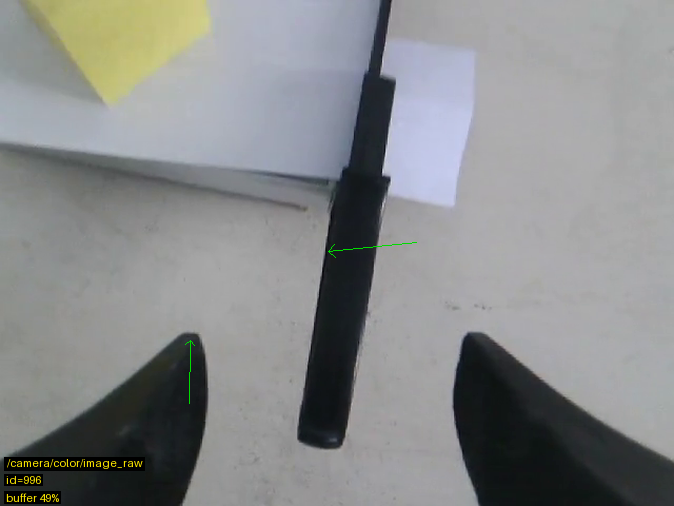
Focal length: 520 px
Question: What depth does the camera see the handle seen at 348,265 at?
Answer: 192 millimetres

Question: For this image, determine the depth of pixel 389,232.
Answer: 269 millimetres

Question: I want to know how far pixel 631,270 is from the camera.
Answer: 275 millimetres

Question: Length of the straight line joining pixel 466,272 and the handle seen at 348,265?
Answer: 99 millimetres

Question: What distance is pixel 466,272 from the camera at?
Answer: 268 millimetres

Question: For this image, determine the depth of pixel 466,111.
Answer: 277 millimetres

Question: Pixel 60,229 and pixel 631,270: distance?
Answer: 291 millimetres

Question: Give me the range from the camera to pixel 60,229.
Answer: 257 millimetres

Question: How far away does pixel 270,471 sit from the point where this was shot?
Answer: 243 millimetres

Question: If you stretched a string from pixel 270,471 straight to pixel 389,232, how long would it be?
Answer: 128 millimetres

